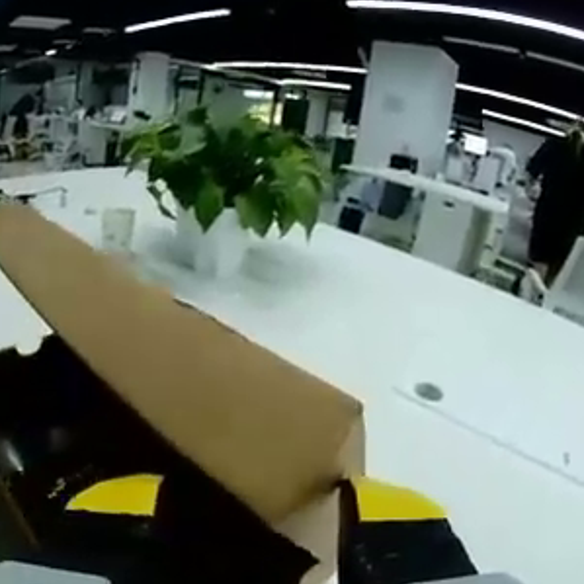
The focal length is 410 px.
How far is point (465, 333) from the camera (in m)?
0.665
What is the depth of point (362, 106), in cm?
534.1
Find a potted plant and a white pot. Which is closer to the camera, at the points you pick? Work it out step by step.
Potted plant: at (239, 178), depth ≈ 65.1 cm
White pot: at (213, 252), depth ≈ 74.0 cm
Compare the depths: 65.1 < 74.0
Closer to the camera: potted plant
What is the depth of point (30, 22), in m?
4.421
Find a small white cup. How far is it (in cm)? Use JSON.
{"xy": [118, 221], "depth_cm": 76.9}
